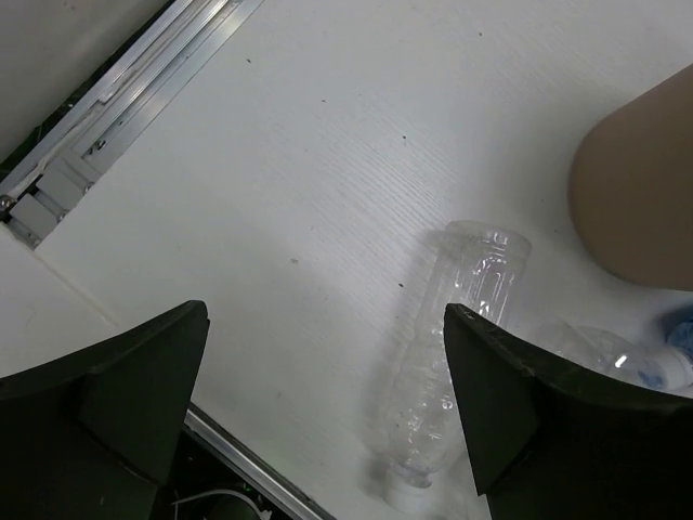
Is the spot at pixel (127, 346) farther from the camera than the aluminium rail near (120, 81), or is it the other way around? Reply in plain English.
Of the spot at pixel (127, 346) and the aluminium rail near (120, 81), the one sitting further away is the aluminium rail near (120, 81).
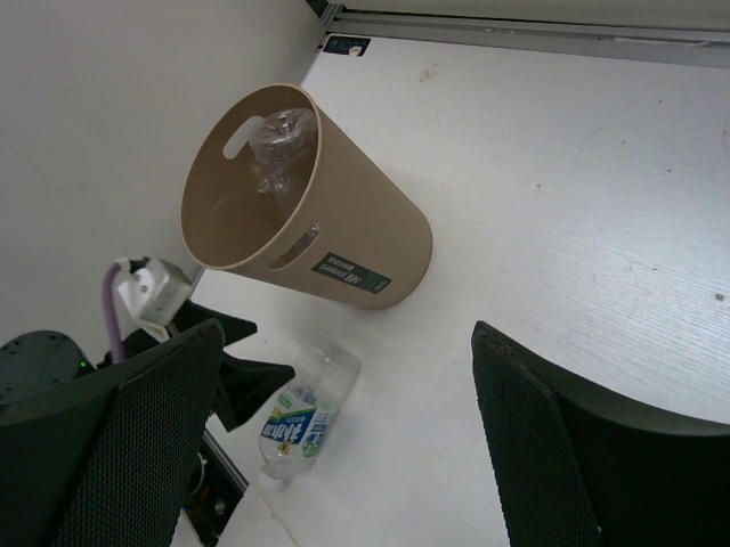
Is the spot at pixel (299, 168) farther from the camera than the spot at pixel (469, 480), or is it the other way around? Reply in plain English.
Of the spot at pixel (299, 168) and the spot at pixel (469, 480), the one sitting further away is the spot at pixel (469, 480).
